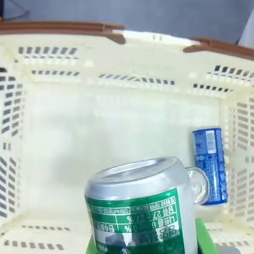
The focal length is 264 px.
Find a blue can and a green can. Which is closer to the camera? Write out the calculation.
Blue can: pixel (208, 164), depth ≈ 42.6 cm
Green can: pixel (137, 222), depth ≈ 10.7 cm
Compare the depths: 10.7 < 42.6
Answer: green can
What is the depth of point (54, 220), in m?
0.409
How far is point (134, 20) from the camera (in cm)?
120.7
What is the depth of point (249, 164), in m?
0.377
